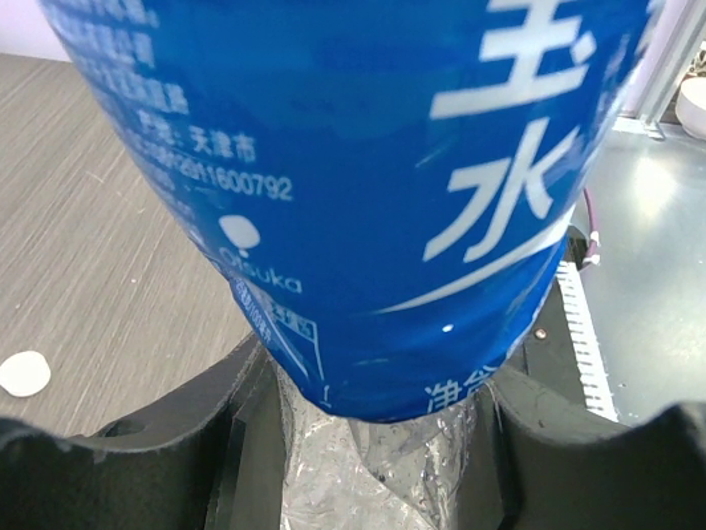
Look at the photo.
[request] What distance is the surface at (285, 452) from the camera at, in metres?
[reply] 0.127
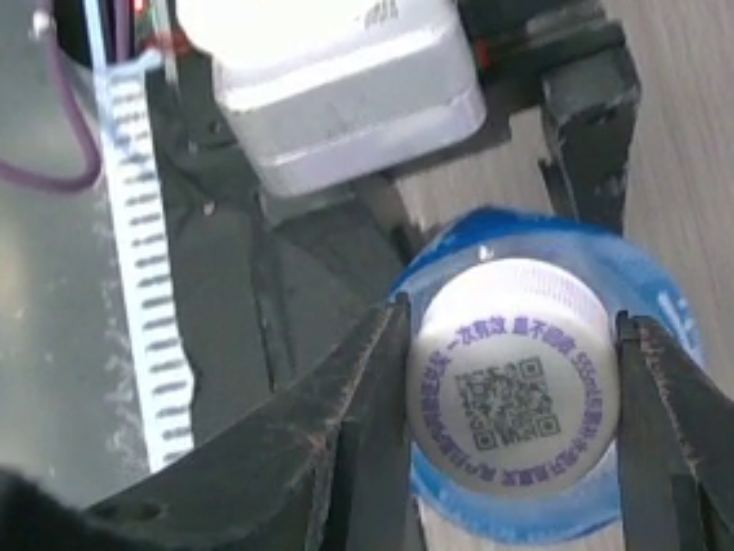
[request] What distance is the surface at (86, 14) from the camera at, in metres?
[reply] 0.571
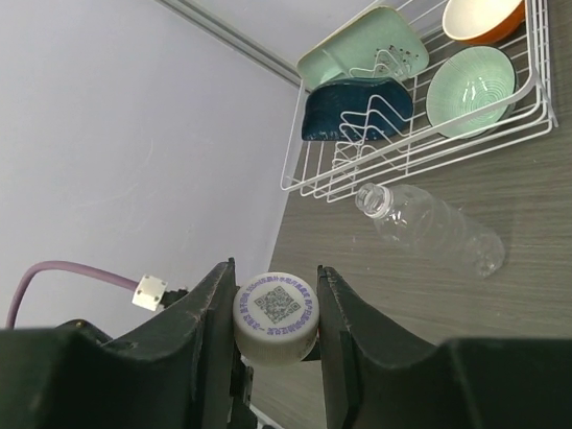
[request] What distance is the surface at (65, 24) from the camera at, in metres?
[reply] 0.738
